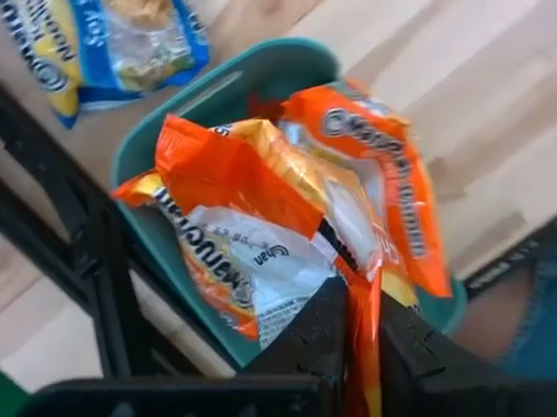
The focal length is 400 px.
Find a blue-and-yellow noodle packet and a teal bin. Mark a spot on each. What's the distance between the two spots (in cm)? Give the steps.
Blue-and-yellow noodle packet: pixel (107, 49), depth ≈ 25.3 cm
Teal bin: pixel (288, 65), depth ≈ 23.6 cm
Offset in the image plane ≈ 11.8 cm
Depth offset = 25.3 - 23.6 = 1.7 cm
Straight-line distance = sqrt(offset in the image plane^2 + depth offset^2) = sqrt(11.8^2 + 1.7^2) = 11.9 cm
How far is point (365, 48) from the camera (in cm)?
28.0
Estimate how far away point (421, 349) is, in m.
0.066
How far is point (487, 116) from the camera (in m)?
0.297
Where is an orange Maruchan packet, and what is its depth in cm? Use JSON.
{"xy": [339, 124], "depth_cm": 19.7}
